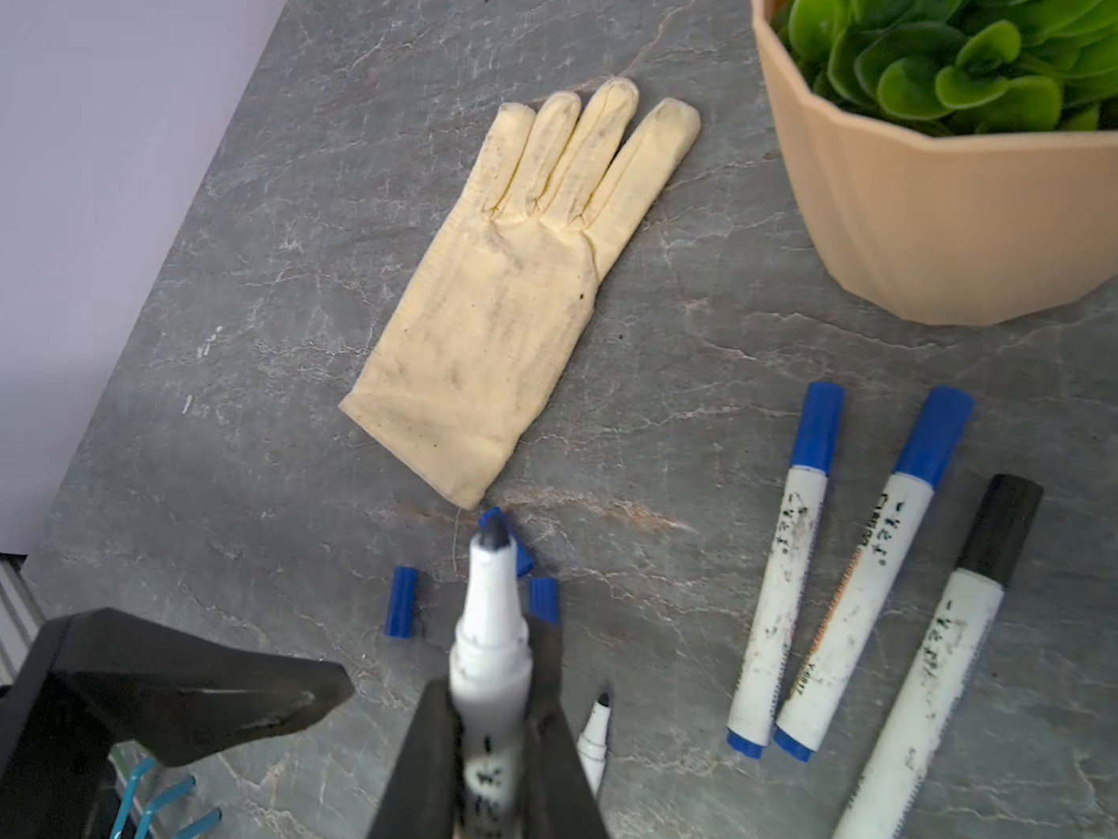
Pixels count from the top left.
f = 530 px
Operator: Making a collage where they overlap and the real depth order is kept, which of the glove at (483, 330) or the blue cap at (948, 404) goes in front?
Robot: the blue cap
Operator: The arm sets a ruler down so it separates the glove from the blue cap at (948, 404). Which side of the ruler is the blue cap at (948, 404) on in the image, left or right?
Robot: right
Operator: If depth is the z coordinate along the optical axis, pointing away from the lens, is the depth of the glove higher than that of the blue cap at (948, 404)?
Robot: yes
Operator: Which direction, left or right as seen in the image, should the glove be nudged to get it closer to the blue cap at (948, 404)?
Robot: right
